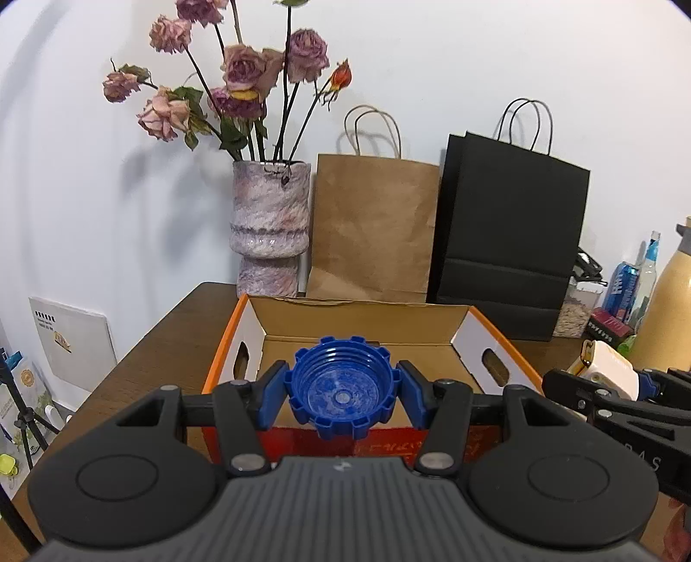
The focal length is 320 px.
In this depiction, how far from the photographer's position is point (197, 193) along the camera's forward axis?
57.4 centimetres

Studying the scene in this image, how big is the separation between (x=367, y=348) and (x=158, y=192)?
24.60 inches

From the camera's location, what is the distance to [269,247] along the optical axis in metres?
0.474

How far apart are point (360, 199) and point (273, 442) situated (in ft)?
1.312

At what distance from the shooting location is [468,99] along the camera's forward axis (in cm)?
48.2

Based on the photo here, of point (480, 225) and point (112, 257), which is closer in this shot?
point (480, 225)

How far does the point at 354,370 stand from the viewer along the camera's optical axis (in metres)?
0.150

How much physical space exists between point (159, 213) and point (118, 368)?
38.7 cm

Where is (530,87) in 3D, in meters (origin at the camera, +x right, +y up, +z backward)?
(0.362, 0.390, -0.457)

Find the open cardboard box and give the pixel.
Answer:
(483,342)

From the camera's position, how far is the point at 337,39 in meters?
0.453

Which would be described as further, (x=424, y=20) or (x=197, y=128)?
(x=424, y=20)

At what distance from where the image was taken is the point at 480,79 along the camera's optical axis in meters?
0.464

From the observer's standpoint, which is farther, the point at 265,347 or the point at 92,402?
the point at 265,347

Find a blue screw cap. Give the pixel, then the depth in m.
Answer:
(341,391), 0.143 m

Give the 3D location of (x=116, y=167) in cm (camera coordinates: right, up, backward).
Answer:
(-50.8, 27.0, -55.3)

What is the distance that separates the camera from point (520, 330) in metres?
0.513

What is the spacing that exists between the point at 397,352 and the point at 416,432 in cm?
22.1

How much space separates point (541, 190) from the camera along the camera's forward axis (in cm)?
43.3
